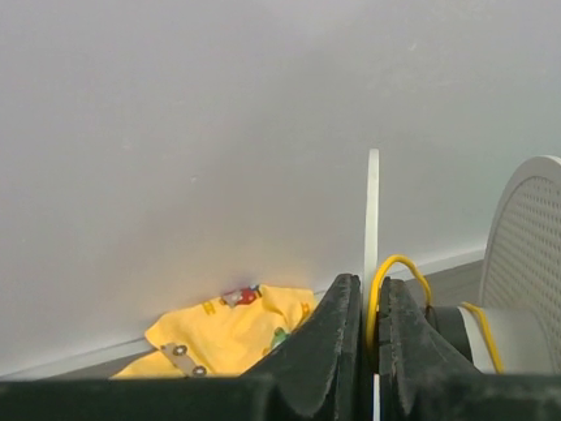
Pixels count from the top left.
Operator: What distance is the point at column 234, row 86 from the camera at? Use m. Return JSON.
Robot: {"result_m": 0.657}
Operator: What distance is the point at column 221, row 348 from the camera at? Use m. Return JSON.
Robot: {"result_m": 0.769}
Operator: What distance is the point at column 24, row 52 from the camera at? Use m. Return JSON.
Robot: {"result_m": 0.574}
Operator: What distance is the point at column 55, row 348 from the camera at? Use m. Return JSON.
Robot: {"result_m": 0.785}
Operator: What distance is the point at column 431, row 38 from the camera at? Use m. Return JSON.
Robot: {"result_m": 0.698}
